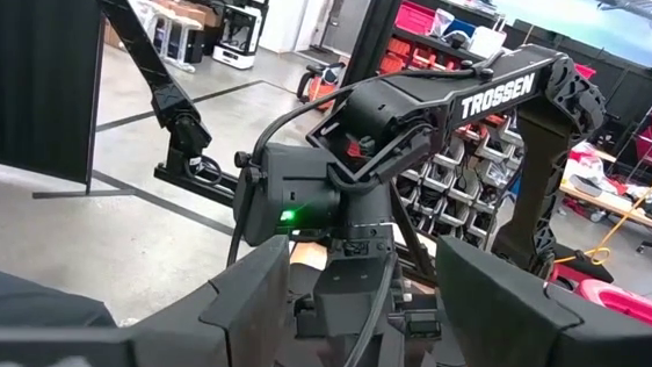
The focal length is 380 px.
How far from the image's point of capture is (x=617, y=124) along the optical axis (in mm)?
3927

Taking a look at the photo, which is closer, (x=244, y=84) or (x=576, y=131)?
(x=576, y=131)

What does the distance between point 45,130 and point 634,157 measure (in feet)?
16.634

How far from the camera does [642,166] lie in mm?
3923

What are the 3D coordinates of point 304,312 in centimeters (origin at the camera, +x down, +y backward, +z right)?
(10.9, -31.3, -1.8)

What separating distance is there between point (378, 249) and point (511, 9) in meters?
4.992

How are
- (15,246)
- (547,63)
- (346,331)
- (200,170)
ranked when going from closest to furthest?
(346,331)
(547,63)
(200,170)
(15,246)

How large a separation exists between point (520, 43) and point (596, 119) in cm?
463.7

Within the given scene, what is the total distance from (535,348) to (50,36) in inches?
74.83

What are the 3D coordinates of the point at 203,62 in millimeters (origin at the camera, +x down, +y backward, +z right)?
(-1491, -4605, -1509)

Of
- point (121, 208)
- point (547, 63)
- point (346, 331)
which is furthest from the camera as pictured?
point (121, 208)

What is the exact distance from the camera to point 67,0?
1.420 meters

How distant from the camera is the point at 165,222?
5.875 ft

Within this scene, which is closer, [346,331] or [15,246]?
[346,331]

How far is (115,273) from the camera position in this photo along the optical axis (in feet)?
4.698

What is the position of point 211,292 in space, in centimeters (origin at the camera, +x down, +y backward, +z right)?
(2.0, -6.9, -2.1)

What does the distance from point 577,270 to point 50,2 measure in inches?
111.14

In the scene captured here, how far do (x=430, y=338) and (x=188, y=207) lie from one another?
73.19 inches

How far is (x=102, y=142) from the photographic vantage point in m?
2.246

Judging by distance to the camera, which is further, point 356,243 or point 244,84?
point 244,84

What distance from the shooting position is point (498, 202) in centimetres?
212.2

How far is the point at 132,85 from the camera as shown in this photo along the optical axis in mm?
3248

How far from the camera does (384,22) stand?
498mm
